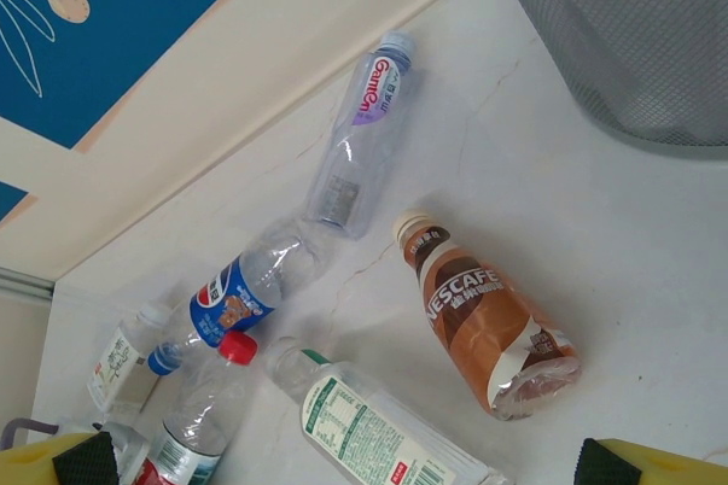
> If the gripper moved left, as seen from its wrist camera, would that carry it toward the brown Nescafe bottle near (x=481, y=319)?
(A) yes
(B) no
B
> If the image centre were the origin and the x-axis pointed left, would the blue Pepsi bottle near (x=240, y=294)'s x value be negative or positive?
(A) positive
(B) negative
A
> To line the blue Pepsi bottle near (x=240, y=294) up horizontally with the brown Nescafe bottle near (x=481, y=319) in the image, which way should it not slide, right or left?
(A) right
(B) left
B
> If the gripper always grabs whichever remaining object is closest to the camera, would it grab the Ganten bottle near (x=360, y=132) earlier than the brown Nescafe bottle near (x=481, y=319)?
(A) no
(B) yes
A
